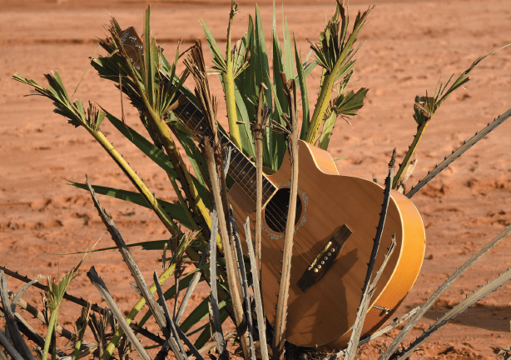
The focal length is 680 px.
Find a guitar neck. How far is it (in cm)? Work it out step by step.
Pixel: (236, 155)
Opposite edges: (176, 93), (269, 198)
Size in the image = √((269 − 176)² + (198 − 93)²) = 140 px
Real size ≈ 35.7 cm
Depth = focal length × real size ÷ size in the image = 680 × 35.7 ÷ 140 = 173.4 cm
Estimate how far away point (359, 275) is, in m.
1.659
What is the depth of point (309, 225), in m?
1.762
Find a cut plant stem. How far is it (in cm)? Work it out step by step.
Pixel: (169, 146)
Opposite edges: (112, 29), (209, 226)
Size in the image = √((209 − 112)² + (226 − 29)²) = 220 px
Real size ≈ 49.2 cm
Depth = focal length × real size ÷ size in the image = 680 × 49.2 ÷ 220 = 152.1 cm
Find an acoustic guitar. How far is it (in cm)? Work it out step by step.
Pixel: (323, 241)
Opposite edges: (128, 28), (390, 316)
Size in the image = √((390 − 128)² + (316 − 28)²) = 389 px
Real size ≈ 96.3 cm
Depth = focal length × real size ÷ size in the image = 680 × 96.3 ÷ 389 = 168.3 cm
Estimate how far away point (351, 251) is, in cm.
168.1
